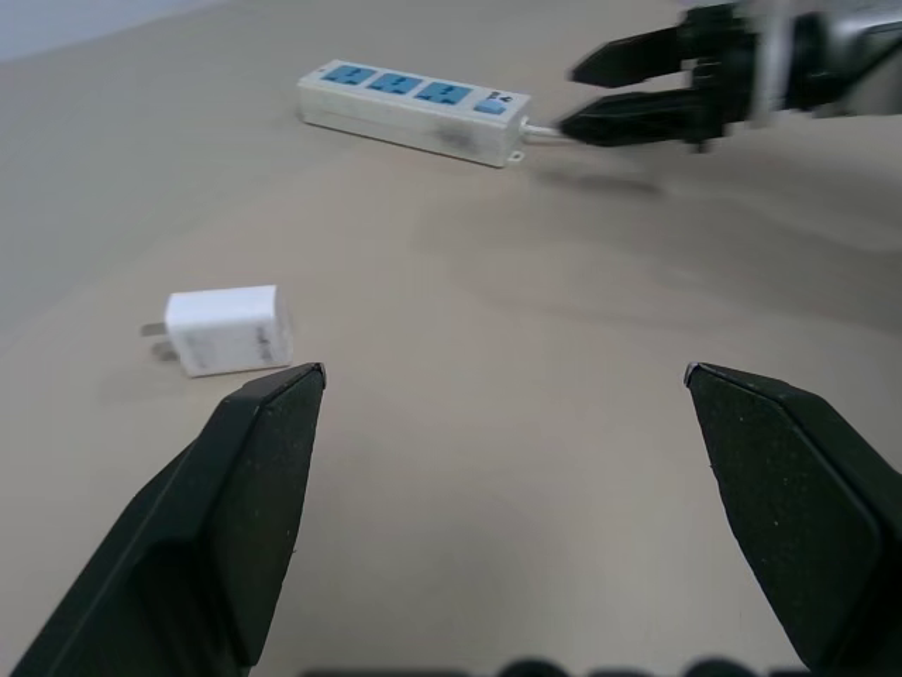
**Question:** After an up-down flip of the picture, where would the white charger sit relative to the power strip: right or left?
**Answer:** left

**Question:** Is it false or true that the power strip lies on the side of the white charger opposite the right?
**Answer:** false

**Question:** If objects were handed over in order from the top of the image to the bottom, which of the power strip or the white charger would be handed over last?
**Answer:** the white charger

